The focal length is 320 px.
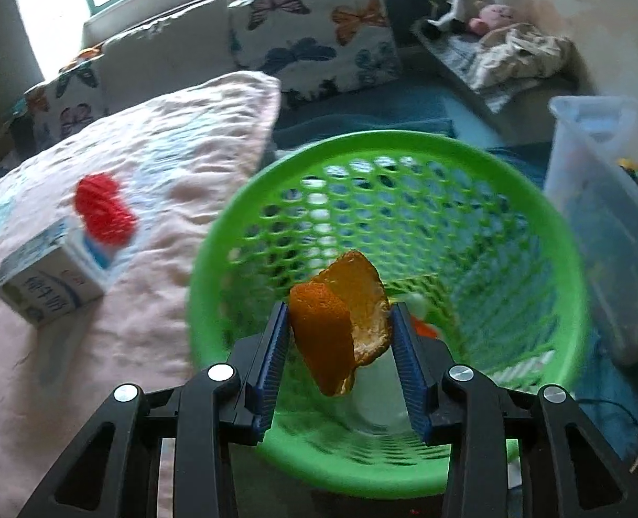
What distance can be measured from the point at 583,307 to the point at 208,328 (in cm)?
23.4

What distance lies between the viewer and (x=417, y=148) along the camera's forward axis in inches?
10.16

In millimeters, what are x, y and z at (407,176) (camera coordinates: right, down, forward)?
(80, -74, 281)

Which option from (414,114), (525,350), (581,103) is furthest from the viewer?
(414,114)

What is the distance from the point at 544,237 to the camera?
0.646 feet

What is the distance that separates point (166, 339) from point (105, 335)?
0.214ft

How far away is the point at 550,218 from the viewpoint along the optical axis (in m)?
0.190

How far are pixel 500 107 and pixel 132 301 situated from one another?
811 millimetres

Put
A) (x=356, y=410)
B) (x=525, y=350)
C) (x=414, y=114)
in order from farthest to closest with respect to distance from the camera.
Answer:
1. (x=414, y=114)
2. (x=356, y=410)
3. (x=525, y=350)

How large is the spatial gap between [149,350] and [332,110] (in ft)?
3.046

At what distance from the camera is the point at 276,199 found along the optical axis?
25.8 centimetres

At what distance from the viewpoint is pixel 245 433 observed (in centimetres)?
6.9

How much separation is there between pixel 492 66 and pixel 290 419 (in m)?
0.818

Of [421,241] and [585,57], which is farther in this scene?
[585,57]

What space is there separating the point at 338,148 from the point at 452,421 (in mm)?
237

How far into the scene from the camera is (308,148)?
0.257 metres

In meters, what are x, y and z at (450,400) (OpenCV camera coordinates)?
(0.033, 0.037, 0.073)

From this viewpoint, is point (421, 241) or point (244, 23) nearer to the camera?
point (421, 241)

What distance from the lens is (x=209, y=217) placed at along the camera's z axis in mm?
255

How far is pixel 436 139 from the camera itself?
24.8 cm

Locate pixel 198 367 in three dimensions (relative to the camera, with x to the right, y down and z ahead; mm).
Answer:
(-69, 63, 169)

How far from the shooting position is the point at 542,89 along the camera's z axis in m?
0.563

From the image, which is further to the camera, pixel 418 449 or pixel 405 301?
pixel 405 301
